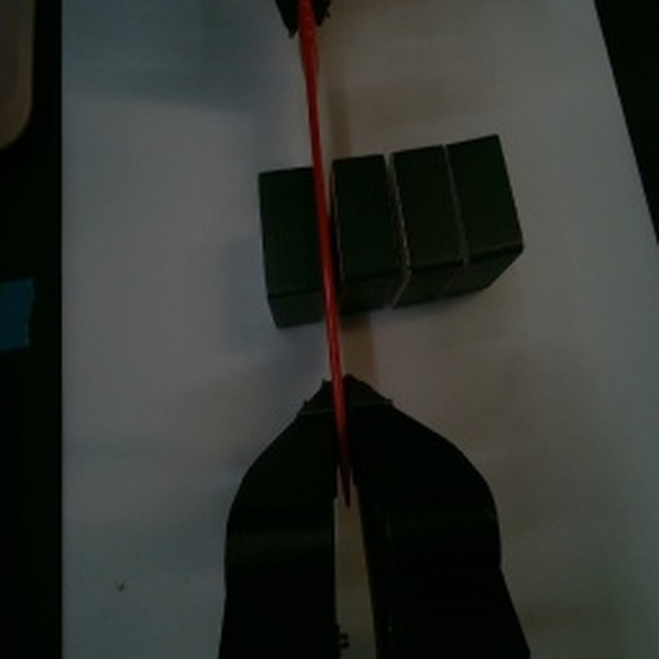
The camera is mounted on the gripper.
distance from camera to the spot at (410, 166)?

About 144 mm.

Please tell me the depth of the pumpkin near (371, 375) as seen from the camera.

No pumpkin in view, so I can't say.

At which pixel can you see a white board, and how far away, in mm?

(155, 387), 166 mm

